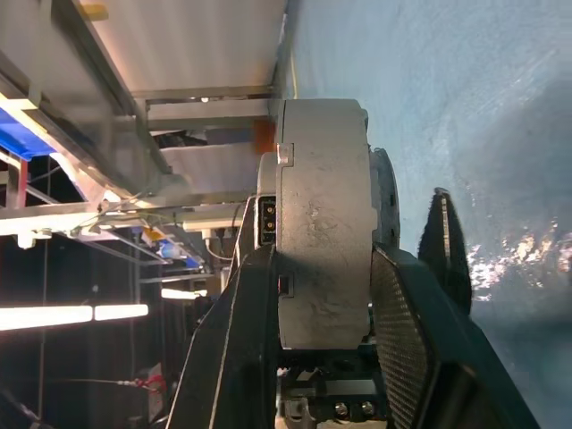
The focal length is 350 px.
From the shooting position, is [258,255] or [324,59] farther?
[324,59]

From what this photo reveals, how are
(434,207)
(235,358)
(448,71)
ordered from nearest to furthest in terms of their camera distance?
(235,358) → (434,207) → (448,71)

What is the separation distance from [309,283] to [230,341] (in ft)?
0.115

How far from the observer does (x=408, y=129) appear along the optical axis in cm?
25.8

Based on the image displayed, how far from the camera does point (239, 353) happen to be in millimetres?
61

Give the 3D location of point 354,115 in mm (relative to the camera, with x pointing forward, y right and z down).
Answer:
(106, 22, -30)

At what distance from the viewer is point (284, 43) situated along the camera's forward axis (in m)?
0.824

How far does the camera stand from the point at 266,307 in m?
0.069

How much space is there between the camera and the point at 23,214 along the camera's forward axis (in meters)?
0.878

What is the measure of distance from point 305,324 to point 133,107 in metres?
0.974

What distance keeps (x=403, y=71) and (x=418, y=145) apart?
60mm

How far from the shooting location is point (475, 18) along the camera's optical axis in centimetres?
17.4

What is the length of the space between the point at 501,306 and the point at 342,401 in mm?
95

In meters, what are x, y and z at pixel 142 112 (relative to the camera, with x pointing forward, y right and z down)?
(0.971, -0.384, -0.284)

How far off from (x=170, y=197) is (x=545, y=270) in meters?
0.909

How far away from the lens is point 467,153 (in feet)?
0.622

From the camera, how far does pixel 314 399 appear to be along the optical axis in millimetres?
131

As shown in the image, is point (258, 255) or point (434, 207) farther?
point (434, 207)

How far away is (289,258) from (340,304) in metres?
0.019

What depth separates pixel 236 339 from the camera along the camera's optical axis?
0.208 feet

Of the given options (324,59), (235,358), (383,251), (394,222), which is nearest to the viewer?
(235,358)

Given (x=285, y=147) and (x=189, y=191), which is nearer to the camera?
(x=285, y=147)

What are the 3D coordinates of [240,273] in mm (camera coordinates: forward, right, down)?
(76, -9, 13)
